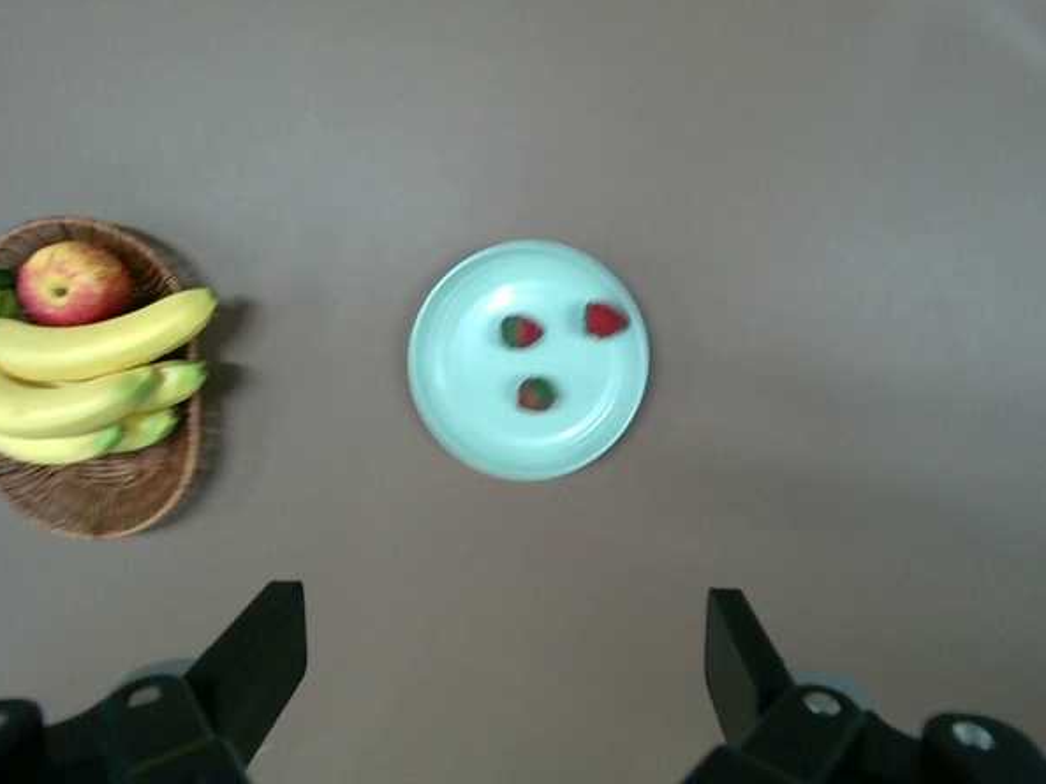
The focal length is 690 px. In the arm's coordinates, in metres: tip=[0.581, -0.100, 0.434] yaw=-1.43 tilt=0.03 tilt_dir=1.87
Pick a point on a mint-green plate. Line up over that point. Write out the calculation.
Mint-green plate: at (464, 374)
Going straight down, the gripper lands at: (552, 396)
Offset right in the image ≈ -0.077 m
Offset up in the image ≈ 0.018 m
Image right, in the arm's axes = (cos(yaw), sin(yaw)) = (cos(-1.43), sin(-1.43)) = (0.140, -0.990)
Image up, in the arm's axes = (-sin(yaw), cos(yaw)) = (0.990, 0.140)
Move = offset right × image right + offset up × image up = -0.077 × (0.140, -0.990) + 0.018 × (0.990, 0.140) = (0.007, 0.079) m
Goal = tip + move = (0.581, -0.100) + (0.007, 0.079) = (0.588, -0.021) m
Distance to move = √(0.007² + 0.079²) = 0.079 m
Lined up to begin with (within 0.02 m)? 0.079 ≥ 0.02, so no
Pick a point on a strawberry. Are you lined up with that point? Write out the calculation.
Strawberry: at (604, 318)
Going straight down, the gripper lands at: (552, 396)
Offset right in the image ≈ 0.044 m
Offset up in the image ≈ 0.066 m
Image right, in the arm's axes = (cos(yaw), sin(yaw)) = (cos(-1.43), sin(-1.43)) = (0.140, -0.990)
Image up, in the arm's axes = (-sin(yaw), cos(yaw)) = (0.990, 0.140)
Move = offset right × image right + offset up × image up = 0.044 × (0.140, -0.990) + 0.066 × (0.990, 0.140) = (0.072, -0.034) m
Goal = tip + move = (0.581, -0.100) + (0.072, -0.034) = (0.653, -0.134) m
Distance to move = √(0.072² + (-0.034)²) = 0.080 m
Lined up (within 0.02 m)? 0.080 ≥ 0.02, so no
